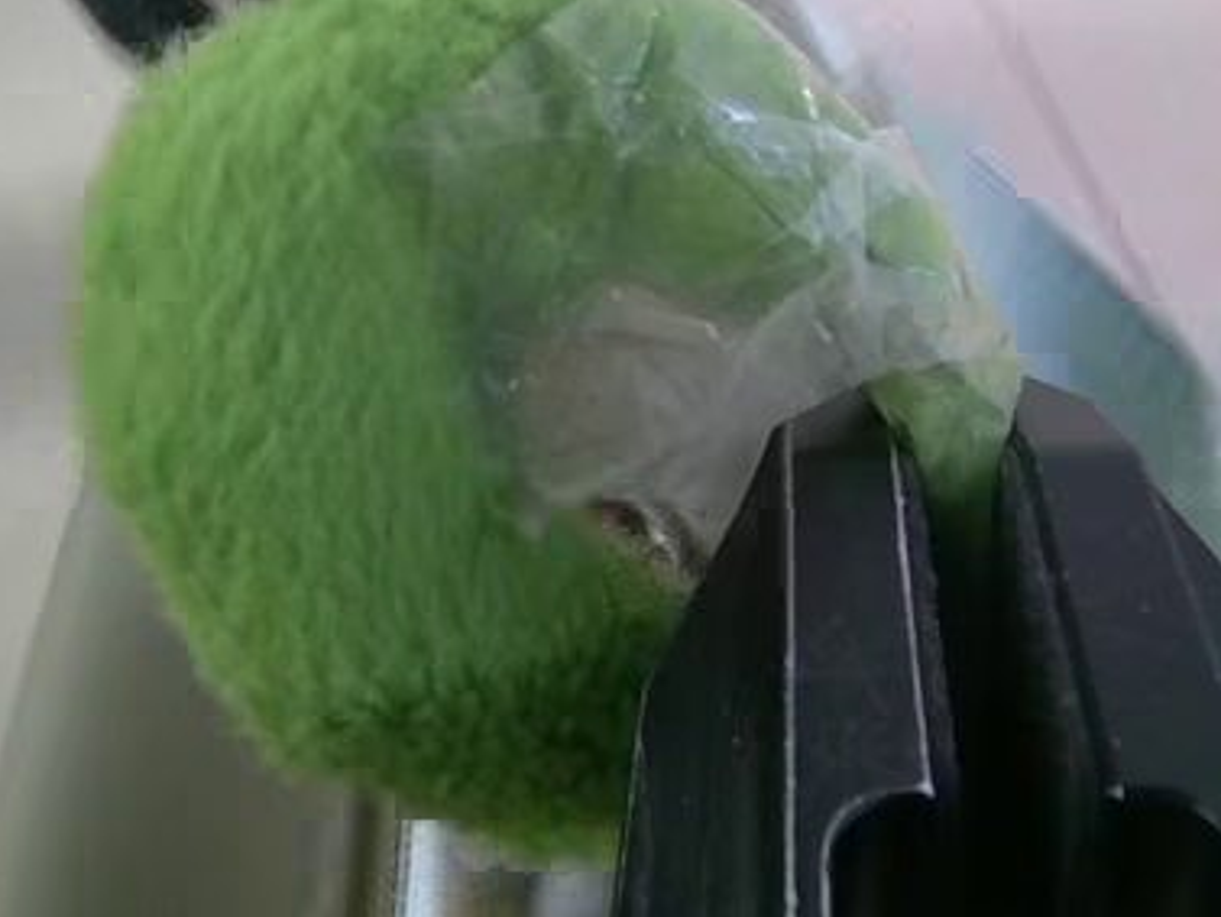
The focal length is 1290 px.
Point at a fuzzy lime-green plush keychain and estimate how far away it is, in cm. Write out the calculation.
Position in the image: (328, 455)
Opposite edges: (191, 650), (801, 56)
Span in the image = √((801 - 191)² + (650 - 56)²) = 851 px
Physical span ≈ 5.8 cm
Distance = focal length · physical span / span in the image = 1290 · 5.8 / 851 = 8.8 cm
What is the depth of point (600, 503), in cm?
8.6
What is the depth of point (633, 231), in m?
0.088
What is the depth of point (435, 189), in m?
0.083
